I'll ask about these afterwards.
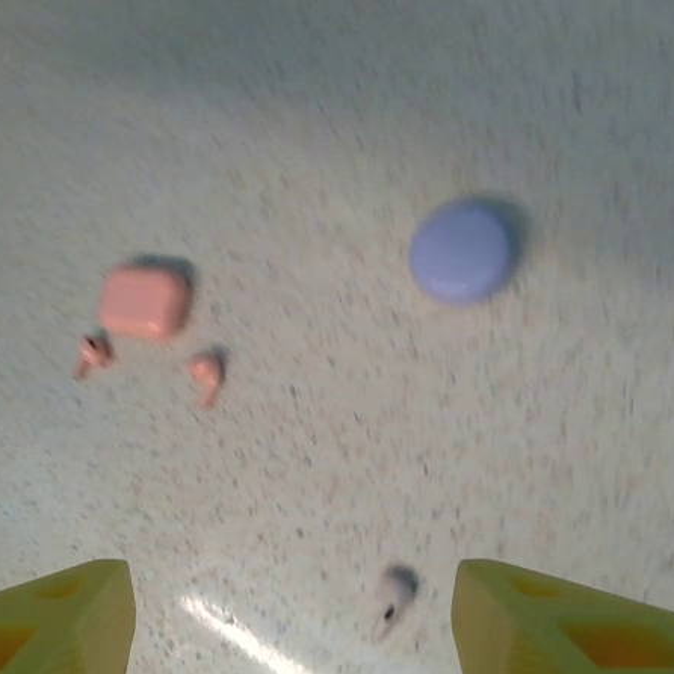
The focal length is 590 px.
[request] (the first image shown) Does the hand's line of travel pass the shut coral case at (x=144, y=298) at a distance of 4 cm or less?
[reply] nope
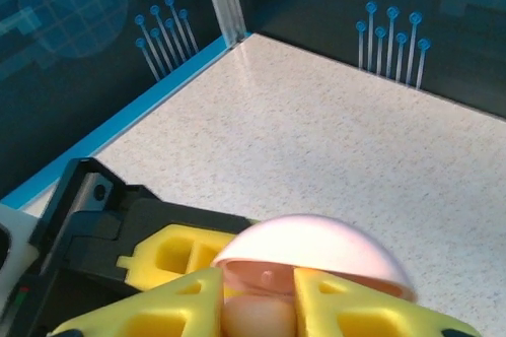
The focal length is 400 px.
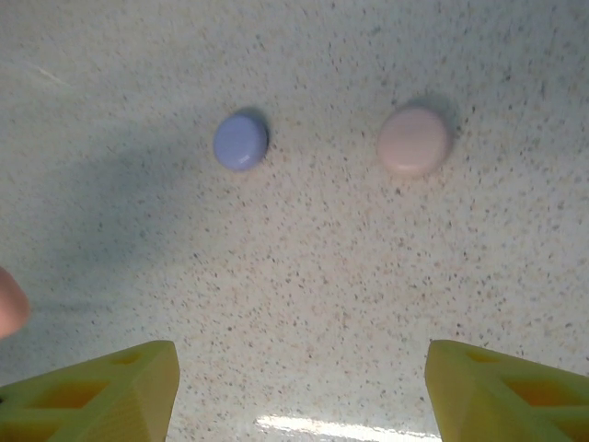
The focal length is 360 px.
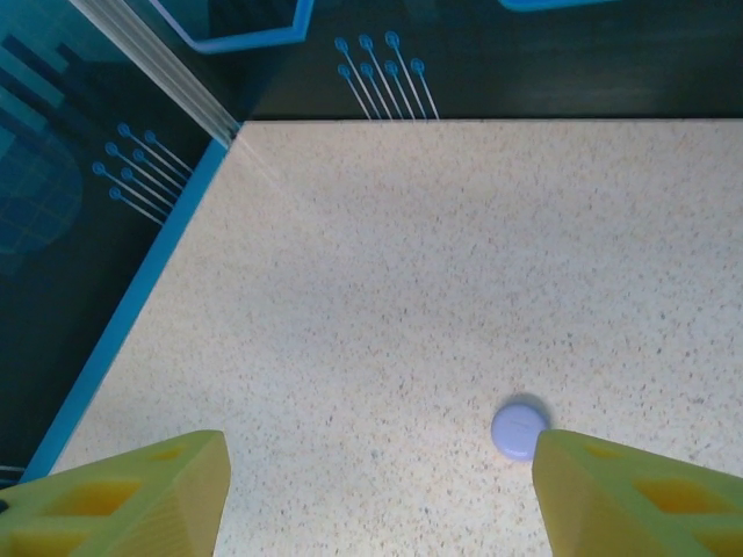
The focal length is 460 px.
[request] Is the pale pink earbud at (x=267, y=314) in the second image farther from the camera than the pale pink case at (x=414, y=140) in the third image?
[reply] nope
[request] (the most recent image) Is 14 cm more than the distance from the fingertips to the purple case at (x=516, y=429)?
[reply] nope
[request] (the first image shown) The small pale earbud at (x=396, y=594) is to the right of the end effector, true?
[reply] yep
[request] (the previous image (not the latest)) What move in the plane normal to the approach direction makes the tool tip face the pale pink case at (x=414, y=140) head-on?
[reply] right 7.7 cm, then up 1.6 cm
